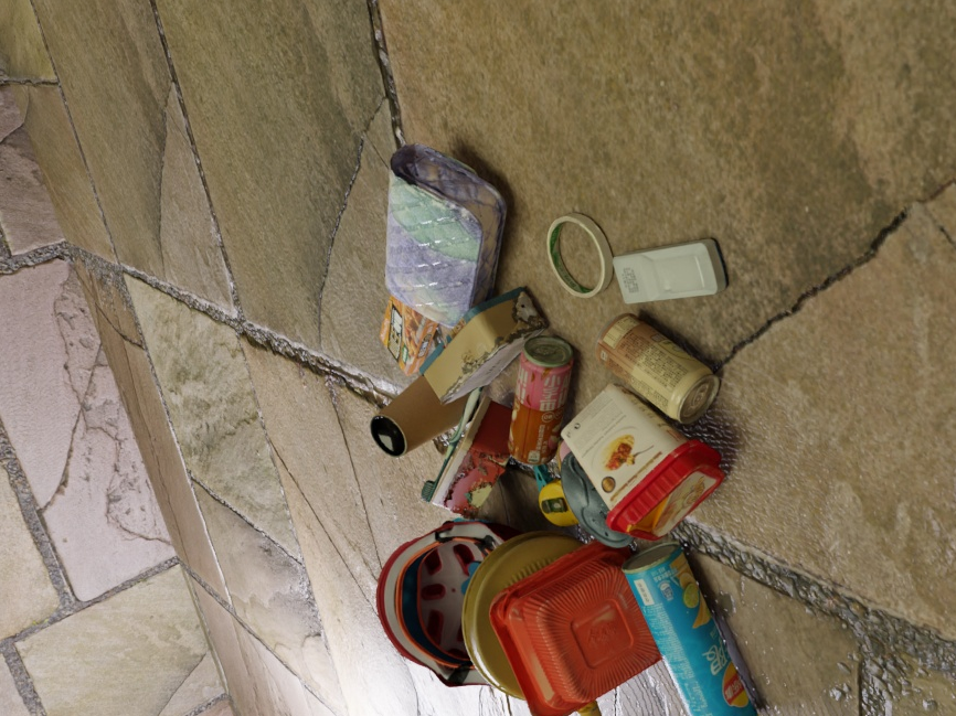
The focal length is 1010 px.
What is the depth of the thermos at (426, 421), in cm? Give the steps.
Edges: (395, 456), (470, 390)
Physical size across the view ~ 12.7 cm
Size in the image = sqrt((470 - 395)**2 + (456 - 390)**2) = 100 px
Distance = focal length * physical size / size in the image = 1010 * 12.7 / 100 = 128.3 cm
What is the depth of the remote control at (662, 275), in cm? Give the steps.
Edges: (618, 283), (723, 264)
Physical size across the view ~ 9.8 cm
Size in the image = sqrt((723 - 618)**2 + (283 - 264)**2) = 107 px
Distance = focal length * physical size / size in the image = 1010 * 9.8 / 107 = 92.5 cm
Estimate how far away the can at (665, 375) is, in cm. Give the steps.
Edges: (604, 329), (710, 406)
Physical size across the view ~ 12.5 cm
Size in the image = sqrt((710 - 604)**2 + (406 - 329)**2) = 131 px
Distance = focal length * physical size / size in the image = 1010 * 12.5 / 131 = 96.4 cm
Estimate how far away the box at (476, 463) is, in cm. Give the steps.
Edges: (506, 406), (451, 512)
Physical size across the view ~ 14.8 cm
Size in the image = sqrt((506 - 451)**2 + (512 - 406)**2) = 119 px
Distance = focal length * physical size / size in the image = 1010 * 14.8 / 119 = 125.6 cm
